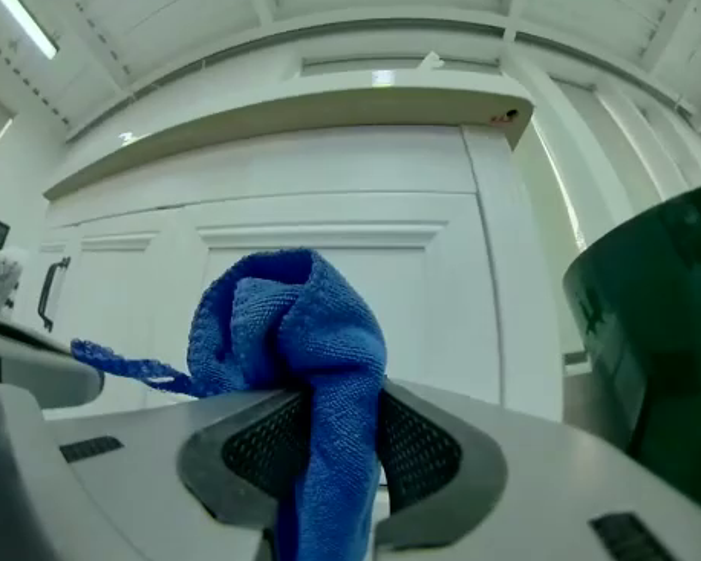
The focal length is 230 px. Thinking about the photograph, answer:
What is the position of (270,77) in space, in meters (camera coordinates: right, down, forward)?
(-0.518, -1.299, 1.120)

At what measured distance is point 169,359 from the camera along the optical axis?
166mm

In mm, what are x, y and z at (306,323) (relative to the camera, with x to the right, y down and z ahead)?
(-16, 16, 82)

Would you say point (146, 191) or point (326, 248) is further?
point (146, 191)

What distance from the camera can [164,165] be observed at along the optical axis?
244mm

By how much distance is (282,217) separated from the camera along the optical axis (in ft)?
0.617

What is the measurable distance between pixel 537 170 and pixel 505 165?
1.201 metres

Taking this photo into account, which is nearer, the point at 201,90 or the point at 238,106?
the point at 238,106

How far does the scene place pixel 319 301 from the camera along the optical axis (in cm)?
8.3

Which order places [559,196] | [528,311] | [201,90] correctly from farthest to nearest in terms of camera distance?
1. [201,90]
2. [559,196]
3. [528,311]

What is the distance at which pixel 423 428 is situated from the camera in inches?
2.56

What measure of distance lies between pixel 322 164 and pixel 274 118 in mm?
86

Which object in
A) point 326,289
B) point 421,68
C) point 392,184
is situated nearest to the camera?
point 326,289

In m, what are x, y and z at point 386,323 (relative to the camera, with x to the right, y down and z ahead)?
(0.025, 0.031, 0.162)

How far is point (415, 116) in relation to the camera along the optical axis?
0.659ft

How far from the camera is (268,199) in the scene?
0.642 ft

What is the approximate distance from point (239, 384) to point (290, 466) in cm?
3.9

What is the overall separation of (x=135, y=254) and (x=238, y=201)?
0.151 m

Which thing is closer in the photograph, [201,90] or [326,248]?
[326,248]

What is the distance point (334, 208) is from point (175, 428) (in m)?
0.174

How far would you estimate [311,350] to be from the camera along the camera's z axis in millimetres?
82

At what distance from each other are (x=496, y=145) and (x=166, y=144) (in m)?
0.405

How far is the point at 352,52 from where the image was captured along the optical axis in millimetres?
1306
